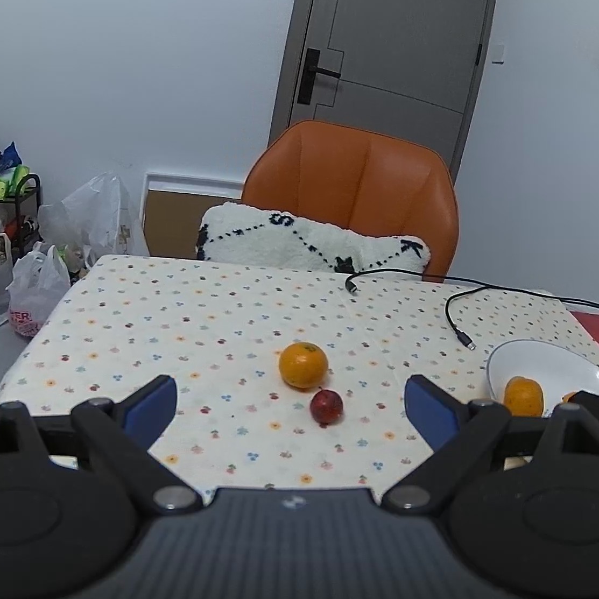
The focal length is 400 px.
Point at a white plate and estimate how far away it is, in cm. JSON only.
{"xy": [561, 371], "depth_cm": 35.7}
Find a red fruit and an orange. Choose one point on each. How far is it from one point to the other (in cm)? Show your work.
Red fruit: at (325, 408), depth: about 28.2 cm
Orange: at (301, 361), depth: about 30.6 cm
Gap in the image plane: about 3.5 cm
Depth gap = 30.6 - 28.2 = 2.4 cm
Straight-line distance = sqrt(gap in the image plane^2 + depth gap^2) = sqrt(3.5^2 + 2.4^2) = 4.2 cm
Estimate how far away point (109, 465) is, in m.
0.069
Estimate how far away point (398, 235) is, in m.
0.813
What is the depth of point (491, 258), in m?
1.446
